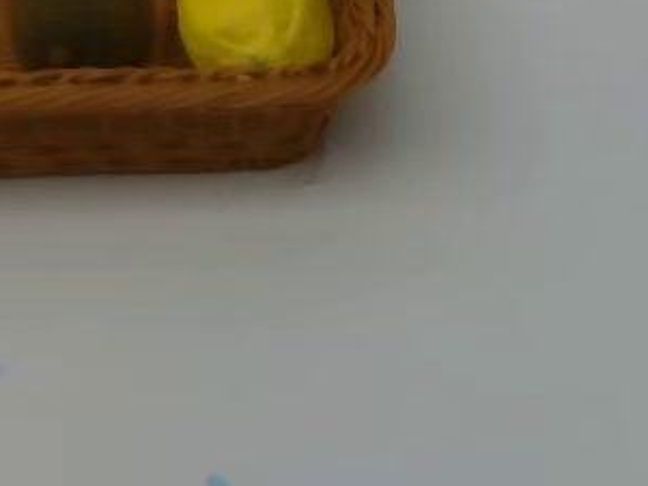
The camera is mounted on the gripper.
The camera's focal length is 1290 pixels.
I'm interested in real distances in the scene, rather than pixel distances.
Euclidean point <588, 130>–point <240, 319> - 18.3 cm
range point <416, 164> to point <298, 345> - 11.1 cm
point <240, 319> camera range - 49.2 cm
